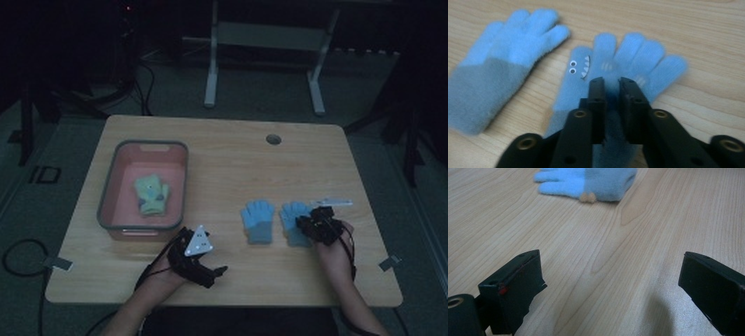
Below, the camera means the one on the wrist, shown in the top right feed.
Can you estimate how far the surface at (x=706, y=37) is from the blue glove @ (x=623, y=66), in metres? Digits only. 0.089
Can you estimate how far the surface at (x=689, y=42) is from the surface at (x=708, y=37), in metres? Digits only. 0.018
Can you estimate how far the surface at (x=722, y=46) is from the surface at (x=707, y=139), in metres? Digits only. 0.085
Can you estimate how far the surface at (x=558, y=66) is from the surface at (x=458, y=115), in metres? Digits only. 0.080
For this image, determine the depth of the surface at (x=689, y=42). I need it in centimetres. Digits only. 13.8
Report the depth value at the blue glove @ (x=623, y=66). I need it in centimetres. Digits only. 11.5
